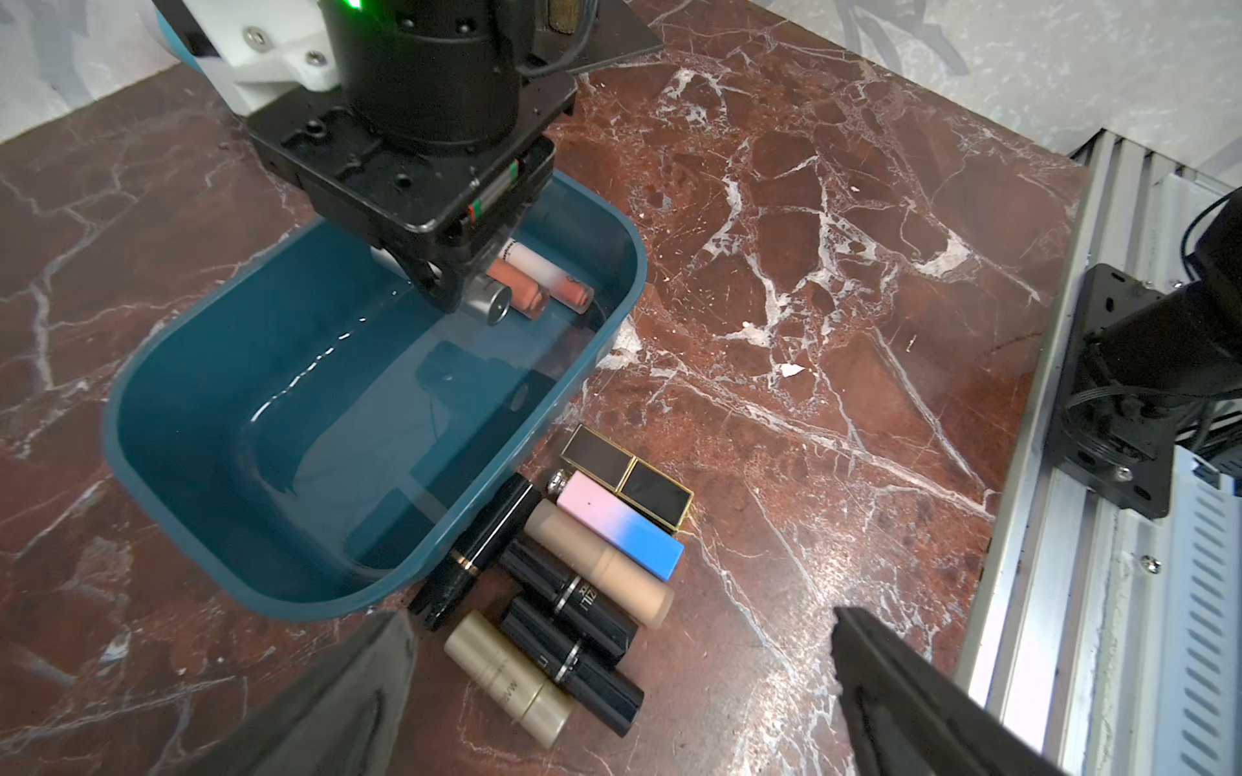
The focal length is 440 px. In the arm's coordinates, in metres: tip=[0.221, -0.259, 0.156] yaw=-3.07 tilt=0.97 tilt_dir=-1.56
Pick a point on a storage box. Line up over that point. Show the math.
Storage box: pixel (188, 416)
Where the gripper would land: (593, 634)
Gap right in the picture: about -0.207 m
Gap up in the picture: about 0.090 m
Picture right, in the arm's axes = (cos(yaw), sin(yaw)) = (cos(-3.07), sin(-3.07)) = (-0.997, -0.072)
Picture up, in the arm's axes = (-sin(yaw), cos(yaw)) = (0.072, -0.997)
Move = gap right * picture right + gap up * picture up = -0.207 * (-0.997, -0.072) + 0.090 * (0.072, -0.997) = (0.213, -0.075) m
New position = tip + move = (0.221, -0.259) + (0.213, -0.075) = (0.434, -0.334) m
Length of the move = sqrt(0.213^2 + (-0.075)^2) = 0.226 m
Already lined up (within 0.02 m)? 0.226 >= 0.02, so no
